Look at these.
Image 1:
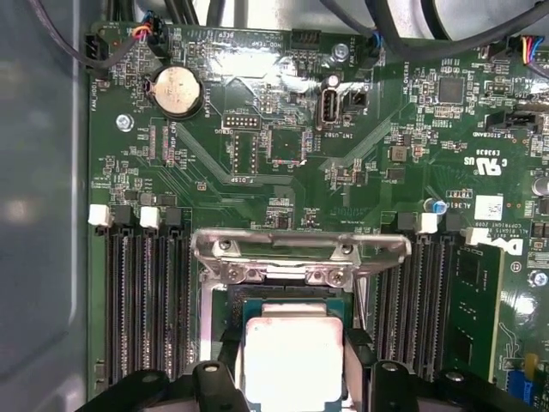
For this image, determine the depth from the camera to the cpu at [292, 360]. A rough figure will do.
about 14 centimetres
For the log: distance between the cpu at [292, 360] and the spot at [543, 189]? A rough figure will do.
about 14 centimetres
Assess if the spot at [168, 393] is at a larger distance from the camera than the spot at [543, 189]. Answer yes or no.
no
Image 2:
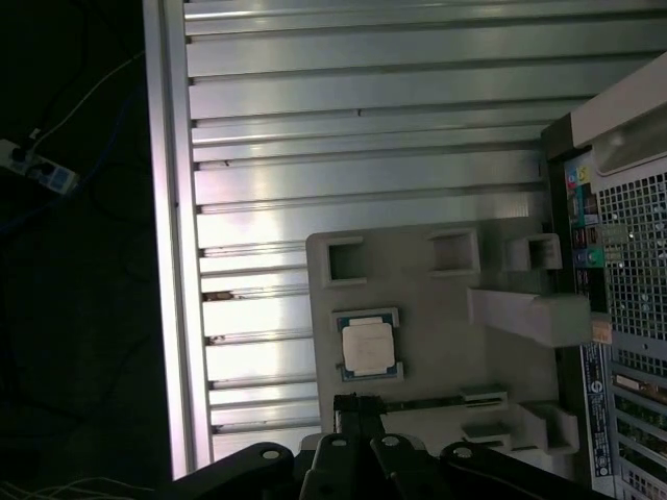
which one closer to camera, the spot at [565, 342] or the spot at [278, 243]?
the spot at [565, 342]
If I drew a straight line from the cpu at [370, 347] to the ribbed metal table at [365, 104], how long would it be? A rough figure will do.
about 22 centimetres
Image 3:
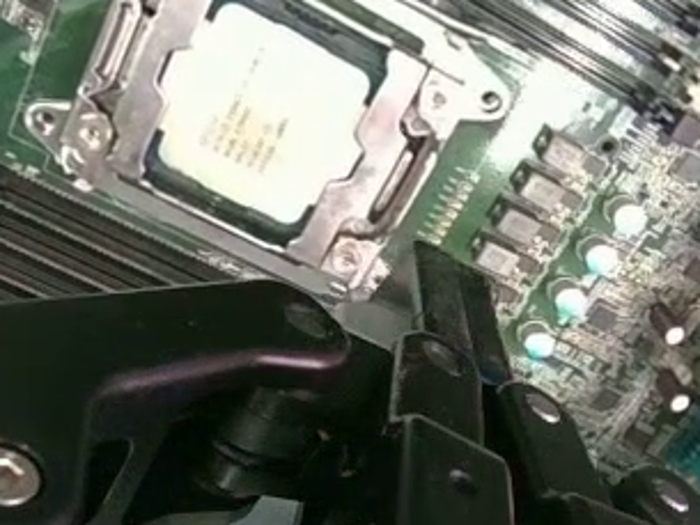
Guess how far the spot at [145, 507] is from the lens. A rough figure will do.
about 10 centimetres
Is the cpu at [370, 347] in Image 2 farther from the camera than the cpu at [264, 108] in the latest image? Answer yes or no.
yes
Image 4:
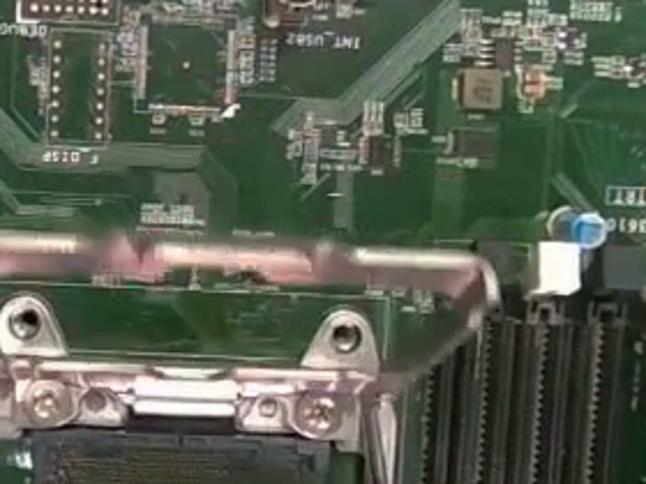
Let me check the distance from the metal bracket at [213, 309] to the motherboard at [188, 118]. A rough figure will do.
about 3 centimetres
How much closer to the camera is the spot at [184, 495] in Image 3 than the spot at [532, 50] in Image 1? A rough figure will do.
3 centimetres
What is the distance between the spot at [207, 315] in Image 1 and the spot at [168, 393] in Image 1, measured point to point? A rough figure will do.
about 6 centimetres
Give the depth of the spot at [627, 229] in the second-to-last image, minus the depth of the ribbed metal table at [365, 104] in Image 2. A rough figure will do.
-14 centimetres
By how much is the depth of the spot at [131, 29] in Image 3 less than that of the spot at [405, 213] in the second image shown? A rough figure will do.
16 centimetres
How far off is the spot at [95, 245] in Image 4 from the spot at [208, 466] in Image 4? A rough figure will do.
about 4 centimetres
